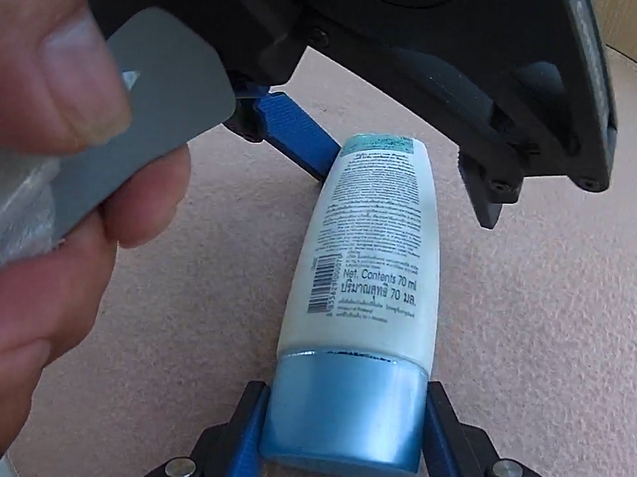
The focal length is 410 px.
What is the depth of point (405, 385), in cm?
10.0
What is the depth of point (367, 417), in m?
0.093
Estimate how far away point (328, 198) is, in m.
0.141
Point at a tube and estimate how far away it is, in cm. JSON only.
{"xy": [357, 341], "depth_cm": 10.3}
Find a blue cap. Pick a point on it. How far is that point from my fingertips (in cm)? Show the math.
Where the fingertips would meet: pixel (345, 399), depth ≈ 12.9 cm
Blue cap: pixel (342, 411), depth ≈ 9.4 cm
Forward = object depth - fingertip depth = 9.4 - 12.9 = -3.5 cm
Right of the fingertips ≈ -0.1 cm
Down from the fingertips ≈ -0.7 cm
Distance = sqrt(forward^2 + right^2 + down^2) = sqrt((-3.5)^2 + (-0.1)^2 + (-0.7)^2) = 3.6 cm
